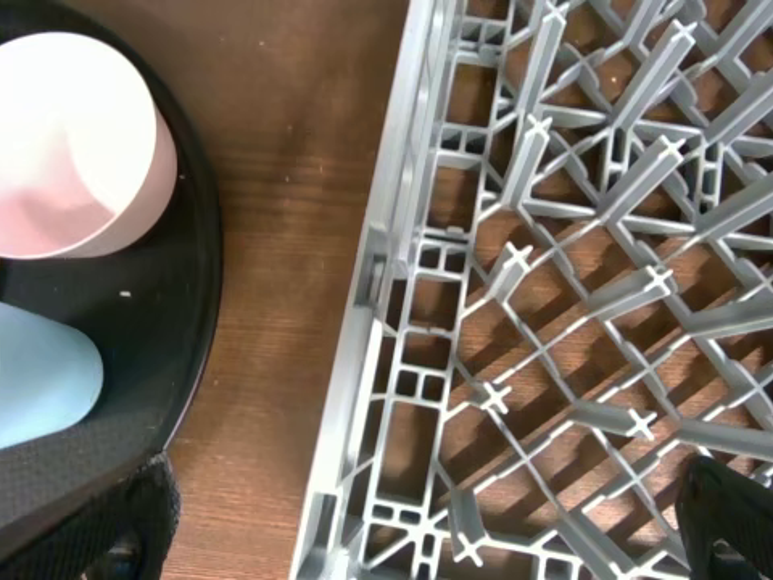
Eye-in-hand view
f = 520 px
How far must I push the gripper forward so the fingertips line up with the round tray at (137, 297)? Approximately 195 millimetres.
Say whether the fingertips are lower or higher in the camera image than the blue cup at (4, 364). Lower.
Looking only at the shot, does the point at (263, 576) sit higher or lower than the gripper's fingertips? Lower.
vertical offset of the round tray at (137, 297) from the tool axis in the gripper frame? 57 millimetres down.
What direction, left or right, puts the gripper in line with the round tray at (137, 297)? Left.
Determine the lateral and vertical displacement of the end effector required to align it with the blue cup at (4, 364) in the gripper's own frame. 169 millimetres left and 44 millimetres down.
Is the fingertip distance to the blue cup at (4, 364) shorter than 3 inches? Nope.
